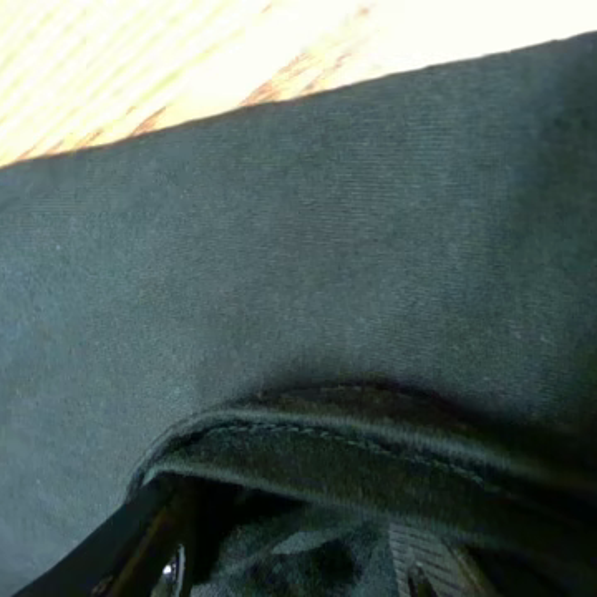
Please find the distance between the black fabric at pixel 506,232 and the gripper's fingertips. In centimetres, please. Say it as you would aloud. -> Six centimetres.
